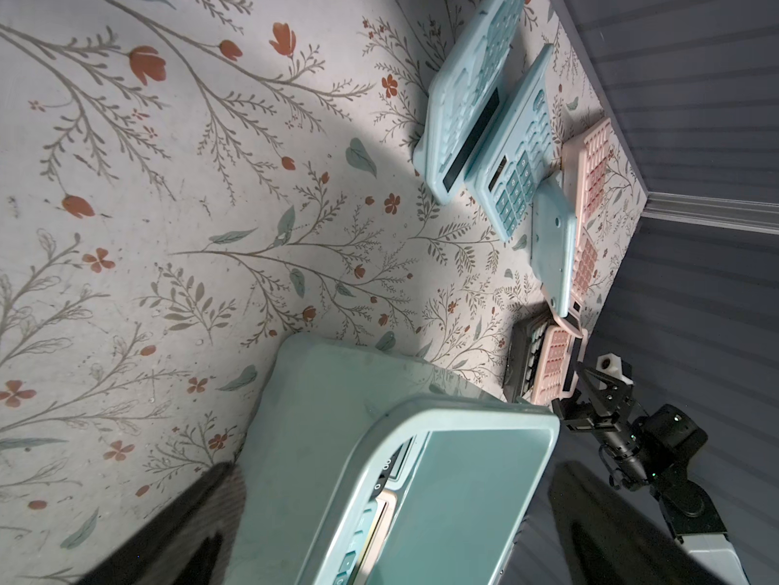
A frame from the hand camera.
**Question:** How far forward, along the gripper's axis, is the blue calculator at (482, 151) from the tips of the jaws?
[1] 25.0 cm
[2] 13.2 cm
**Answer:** [1]

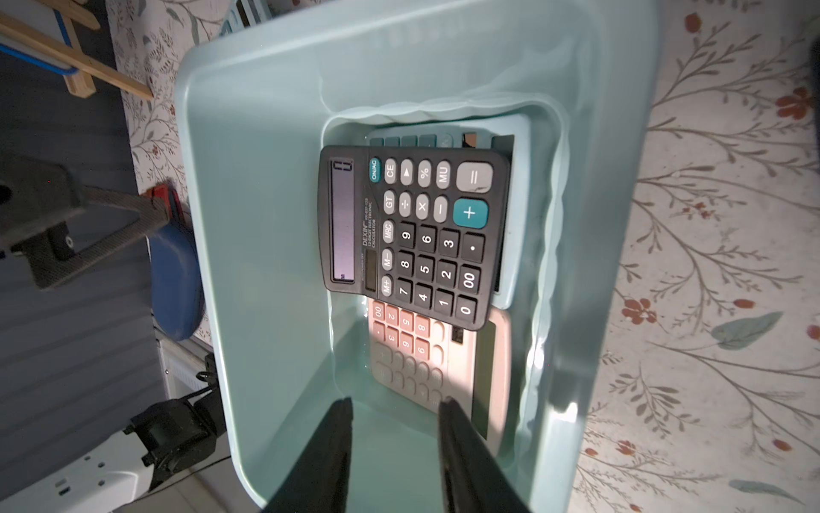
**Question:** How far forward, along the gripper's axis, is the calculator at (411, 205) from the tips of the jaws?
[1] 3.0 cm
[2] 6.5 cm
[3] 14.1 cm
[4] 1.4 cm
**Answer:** [3]

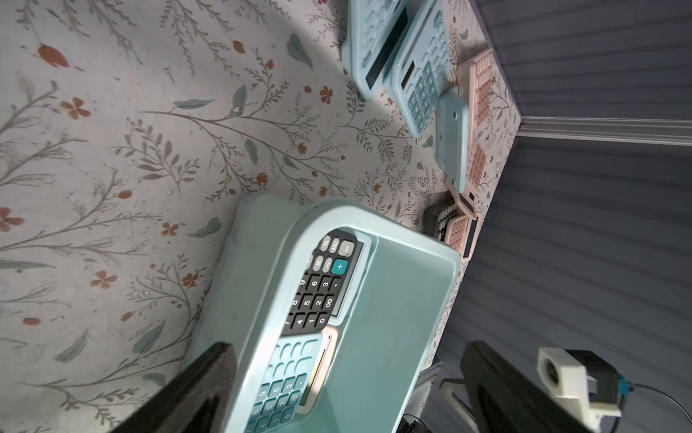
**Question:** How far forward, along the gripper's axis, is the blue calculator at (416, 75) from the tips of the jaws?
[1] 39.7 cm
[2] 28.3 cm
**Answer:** [2]

